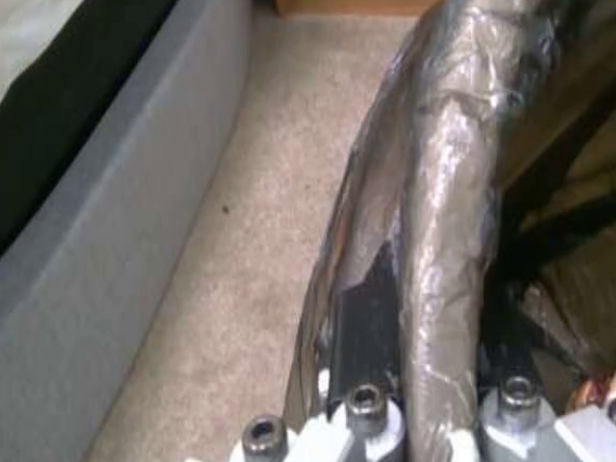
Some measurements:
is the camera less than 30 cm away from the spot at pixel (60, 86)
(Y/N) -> N
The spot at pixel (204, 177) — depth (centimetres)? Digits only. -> 82.7
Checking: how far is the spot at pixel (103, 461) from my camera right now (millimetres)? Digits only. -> 611
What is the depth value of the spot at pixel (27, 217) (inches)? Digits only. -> 21.4
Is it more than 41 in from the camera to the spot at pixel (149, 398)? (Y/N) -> N
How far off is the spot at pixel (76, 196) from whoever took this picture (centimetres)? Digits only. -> 58.1
